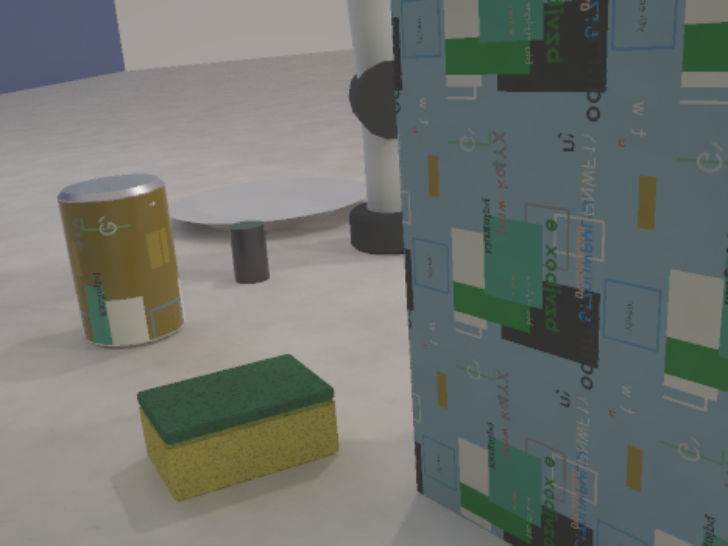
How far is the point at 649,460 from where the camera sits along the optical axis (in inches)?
10.65

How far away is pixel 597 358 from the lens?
0.277 m

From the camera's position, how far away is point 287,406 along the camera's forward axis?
0.387 metres

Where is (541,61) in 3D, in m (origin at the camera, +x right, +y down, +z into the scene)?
(0.054, -0.064, 0.267)

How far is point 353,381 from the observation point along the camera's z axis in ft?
1.611

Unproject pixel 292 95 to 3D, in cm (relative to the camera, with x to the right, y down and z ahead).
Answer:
(-20.7, -50.1, 239.6)

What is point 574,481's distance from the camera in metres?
0.297

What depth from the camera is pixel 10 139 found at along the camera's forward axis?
1.976 meters

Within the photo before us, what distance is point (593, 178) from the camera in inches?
10.33

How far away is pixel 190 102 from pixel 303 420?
2.266 metres

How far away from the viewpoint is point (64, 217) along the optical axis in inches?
21.56

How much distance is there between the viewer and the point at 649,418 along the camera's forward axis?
0.267 metres

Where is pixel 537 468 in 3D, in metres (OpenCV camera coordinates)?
(0.063, 0.072, 0.310)
